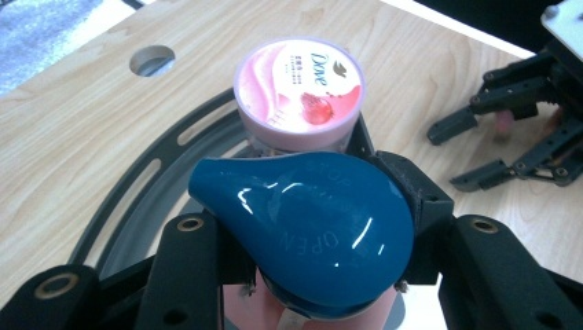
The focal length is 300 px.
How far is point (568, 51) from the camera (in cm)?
20.4
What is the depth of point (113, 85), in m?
0.312
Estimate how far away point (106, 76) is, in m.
0.319
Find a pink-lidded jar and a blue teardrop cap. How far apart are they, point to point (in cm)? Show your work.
Pink-lidded jar: pixel (299, 88), depth ≈ 21.4 cm
Blue teardrop cap: pixel (310, 233), depth ≈ 6.9 cm
Offset across the image ≈ 7.1 cm
Depth offset = 21.4 - 6.9 = 14.5 cm
Straight-line distance = sqrt(offset across the image^2 + depth offset^2) = sqrt(7.1^2 + 14.5^2) = 16.1 cm
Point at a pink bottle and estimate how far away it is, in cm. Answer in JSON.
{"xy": [323, 312], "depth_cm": 7.0}
